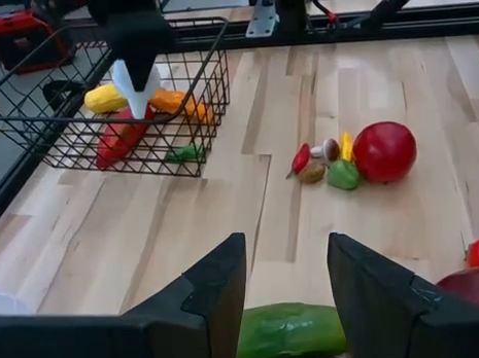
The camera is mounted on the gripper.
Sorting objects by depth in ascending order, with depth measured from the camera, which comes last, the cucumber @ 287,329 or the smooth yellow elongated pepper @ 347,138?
the smooth yellow elongated pepper
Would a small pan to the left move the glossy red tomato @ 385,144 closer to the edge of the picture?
yes
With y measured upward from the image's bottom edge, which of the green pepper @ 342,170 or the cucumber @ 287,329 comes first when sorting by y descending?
the green pepper
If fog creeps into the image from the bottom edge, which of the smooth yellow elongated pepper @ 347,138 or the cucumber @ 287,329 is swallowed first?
the cucumber
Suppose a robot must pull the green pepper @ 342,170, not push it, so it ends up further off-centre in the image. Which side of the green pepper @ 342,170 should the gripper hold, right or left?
right
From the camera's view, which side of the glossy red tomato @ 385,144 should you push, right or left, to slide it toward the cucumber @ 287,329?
right
